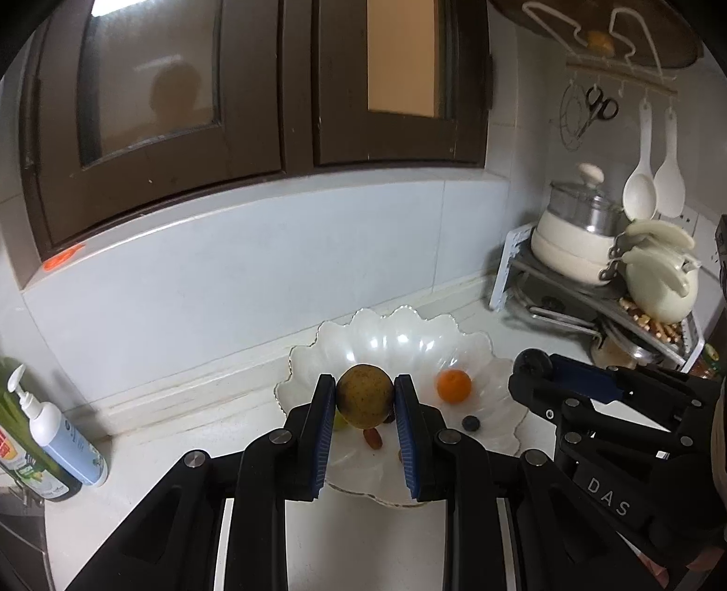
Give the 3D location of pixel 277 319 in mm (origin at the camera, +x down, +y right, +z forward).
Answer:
(30, -112, 360)

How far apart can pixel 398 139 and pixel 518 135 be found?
250 millimetres

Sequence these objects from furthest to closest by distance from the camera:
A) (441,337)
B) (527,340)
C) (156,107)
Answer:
(527,340) → (441,337) → (156,107)

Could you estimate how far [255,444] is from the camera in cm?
7.1

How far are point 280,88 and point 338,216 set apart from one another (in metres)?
0.189

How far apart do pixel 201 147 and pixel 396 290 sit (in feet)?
1.140

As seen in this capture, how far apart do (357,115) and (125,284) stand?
0.361 m

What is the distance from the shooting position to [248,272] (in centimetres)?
30.9

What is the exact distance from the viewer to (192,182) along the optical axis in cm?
28.1

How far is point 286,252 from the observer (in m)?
0.324

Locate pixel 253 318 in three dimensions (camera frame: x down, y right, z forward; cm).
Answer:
(2.8, -13.7, 34.0)

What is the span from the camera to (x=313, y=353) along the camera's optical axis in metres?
0.359

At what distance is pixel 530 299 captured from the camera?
20.46 inches

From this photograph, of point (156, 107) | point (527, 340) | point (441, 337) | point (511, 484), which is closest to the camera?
point (511, 484)

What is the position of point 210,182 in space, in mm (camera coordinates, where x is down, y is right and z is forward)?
(-139, -185, 294)

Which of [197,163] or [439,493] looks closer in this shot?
[439,493]

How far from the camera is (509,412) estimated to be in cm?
28.0

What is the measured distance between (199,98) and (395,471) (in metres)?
0.482

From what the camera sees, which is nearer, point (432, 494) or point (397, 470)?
point (432, 494)

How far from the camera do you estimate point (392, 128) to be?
0.380 m

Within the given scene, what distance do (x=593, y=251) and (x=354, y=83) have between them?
1.406 feet

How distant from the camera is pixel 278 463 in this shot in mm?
68

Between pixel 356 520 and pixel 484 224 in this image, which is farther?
pixel 484 224
